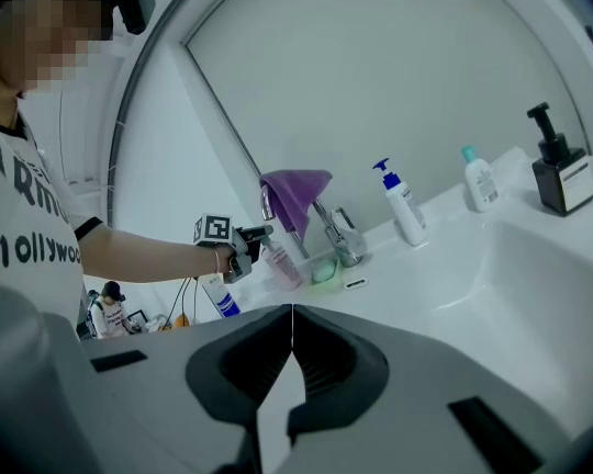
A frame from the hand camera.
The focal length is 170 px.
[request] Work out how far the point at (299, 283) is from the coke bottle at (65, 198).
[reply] Not in this picture.
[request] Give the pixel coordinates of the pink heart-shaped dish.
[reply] Not in the image.
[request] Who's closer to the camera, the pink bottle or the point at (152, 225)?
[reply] The pink bottle.
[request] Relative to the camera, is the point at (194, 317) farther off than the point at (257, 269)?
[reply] Yes.
